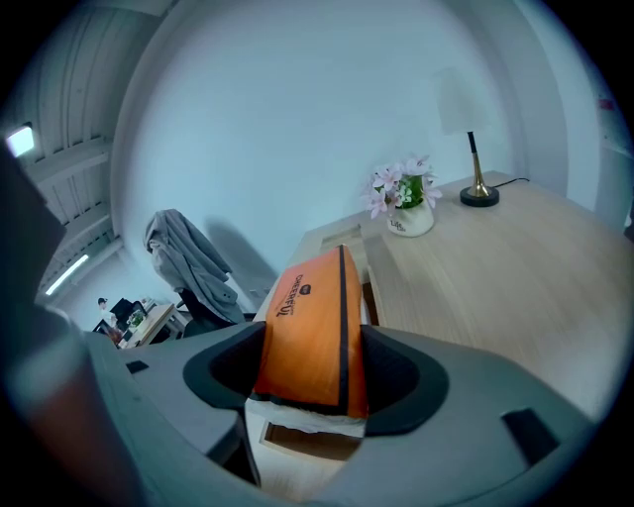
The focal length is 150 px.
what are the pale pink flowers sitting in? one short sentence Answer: The flowers are in a white pot with dark lettering.
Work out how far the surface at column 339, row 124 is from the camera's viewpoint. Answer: 47.7 cm
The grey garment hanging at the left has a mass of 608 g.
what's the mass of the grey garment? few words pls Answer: 608 g
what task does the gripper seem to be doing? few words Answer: moving an orange pack at an open drawer
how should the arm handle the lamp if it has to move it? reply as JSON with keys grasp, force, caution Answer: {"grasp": "around the slim upright stem", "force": "gentle but firm", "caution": "keep it upright, don't squeeze the shade, and watch the cord"}
